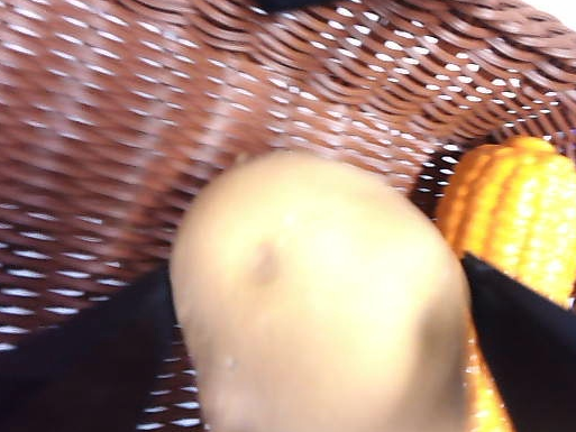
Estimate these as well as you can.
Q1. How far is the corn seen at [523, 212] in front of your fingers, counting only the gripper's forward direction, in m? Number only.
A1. 0.054

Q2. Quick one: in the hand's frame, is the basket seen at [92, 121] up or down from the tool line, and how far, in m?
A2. up by 0.028

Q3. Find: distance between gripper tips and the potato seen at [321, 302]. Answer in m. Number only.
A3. 0.041

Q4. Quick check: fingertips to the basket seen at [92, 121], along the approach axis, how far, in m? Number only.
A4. 0.044

